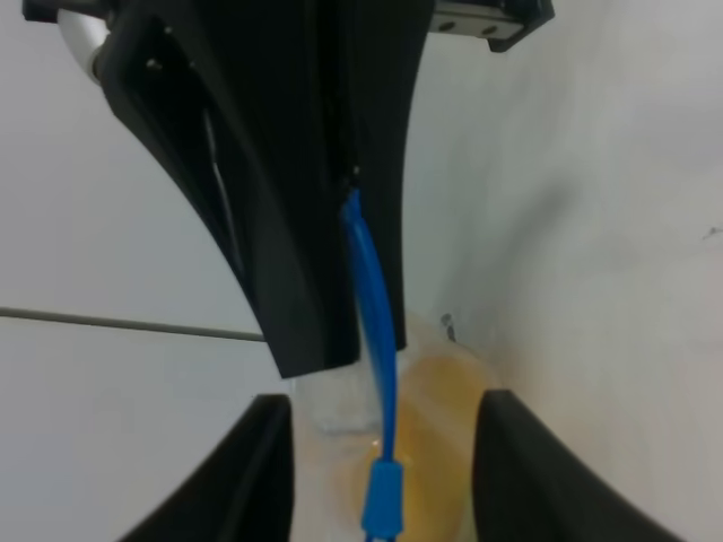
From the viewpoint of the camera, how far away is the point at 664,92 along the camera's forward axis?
269mm

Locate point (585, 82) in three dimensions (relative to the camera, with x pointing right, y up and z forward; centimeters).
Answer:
(9.9, 8.7, 31.4)

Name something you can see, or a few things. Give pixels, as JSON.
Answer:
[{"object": "zipper slider", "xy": [382, 503]}]

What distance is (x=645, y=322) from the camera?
255 millimetres

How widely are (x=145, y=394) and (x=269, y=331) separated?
0.379 meters

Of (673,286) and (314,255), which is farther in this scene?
(673,286)

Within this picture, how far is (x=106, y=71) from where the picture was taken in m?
0.135

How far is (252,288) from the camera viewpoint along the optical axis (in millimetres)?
140

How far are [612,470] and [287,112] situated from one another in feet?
0.650

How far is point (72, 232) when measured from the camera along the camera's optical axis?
0.506 m

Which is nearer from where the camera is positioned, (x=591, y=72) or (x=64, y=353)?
(x=591, y=72)

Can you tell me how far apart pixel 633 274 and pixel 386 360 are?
0.549ft

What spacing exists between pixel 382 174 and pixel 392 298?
0.025 metres

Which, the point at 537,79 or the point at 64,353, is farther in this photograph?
the point at 64,353

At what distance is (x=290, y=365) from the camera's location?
13.8 cm

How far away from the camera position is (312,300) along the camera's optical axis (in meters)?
0.128

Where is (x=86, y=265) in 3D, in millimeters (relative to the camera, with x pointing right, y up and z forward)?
(-204, 7, 501)

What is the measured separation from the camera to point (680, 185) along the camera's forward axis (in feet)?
0.831
